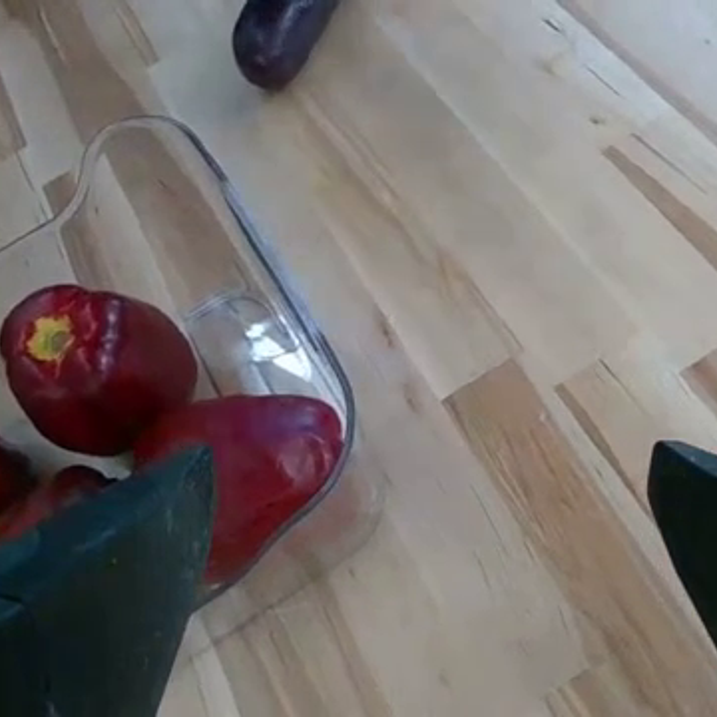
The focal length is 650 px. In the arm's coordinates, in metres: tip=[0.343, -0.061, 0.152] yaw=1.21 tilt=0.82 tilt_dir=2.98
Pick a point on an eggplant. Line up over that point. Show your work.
Eggplant: pixel (281, 42)
Going straight down, the gripper lands at: (501, 583)
Gap right in the image ≈ -0.098 m
Gap up in the image ≈ 0.285 m
Image right, in the arm's axes = (cos(yaw), sin(yaw)) = (cos(1.21), sin(1.21)) = (0.353, 0.936)
Image up, in the arm's axes = (-sin(yaw), cos(yaw)) = (-0.936, 0.353)
Move = gap right · image right + gap up · image up = -0.098 · (0.353, 0.936) + 0.285 · (-0.936, 0.353) = (-0.301, 0.009) m
New position = tip + move = (0.343, -0.061) + (-0.301, 0.009) = (0.042, -0.052) m
Distance to move = √((-0.301)² + 0.009²) = 0.301 m
Lined up before moving (within 0.02 m)? 0.301 ≥ 0.02, so no
